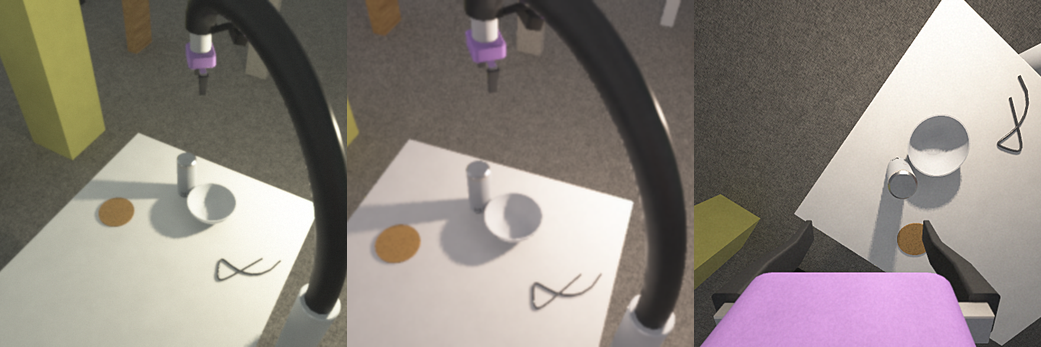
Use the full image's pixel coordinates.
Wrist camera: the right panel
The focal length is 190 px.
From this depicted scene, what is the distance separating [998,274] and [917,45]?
0.64 m

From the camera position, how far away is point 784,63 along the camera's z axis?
42.47 inches

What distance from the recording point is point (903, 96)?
15.97 inches

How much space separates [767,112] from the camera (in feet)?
3.83

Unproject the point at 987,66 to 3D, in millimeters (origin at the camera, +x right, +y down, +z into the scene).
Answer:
(255, -226, 371)

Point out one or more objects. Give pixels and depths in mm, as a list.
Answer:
- bowl [938,145]: 422 mm
- coaster [911,239]: 497 mm
- can [901,178]: 319 mm

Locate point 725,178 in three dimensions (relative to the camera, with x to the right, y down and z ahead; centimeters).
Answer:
(-92.4, 3.5, 131.5)

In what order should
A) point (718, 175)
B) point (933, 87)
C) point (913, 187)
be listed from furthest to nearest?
point (718, 175), point (933, 87), point (913, 187)

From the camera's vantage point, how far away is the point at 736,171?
1.29m

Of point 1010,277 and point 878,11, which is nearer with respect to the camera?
point 1010,277

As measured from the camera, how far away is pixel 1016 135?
40.0cm

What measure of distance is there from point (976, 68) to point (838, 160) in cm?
36.3

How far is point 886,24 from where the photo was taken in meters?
0.97

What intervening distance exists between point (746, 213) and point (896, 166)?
134.1cm

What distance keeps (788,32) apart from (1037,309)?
1.58 meters

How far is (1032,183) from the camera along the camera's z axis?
0.43 m

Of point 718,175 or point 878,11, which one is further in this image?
point 718,175

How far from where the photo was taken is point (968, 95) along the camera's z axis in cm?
39.0
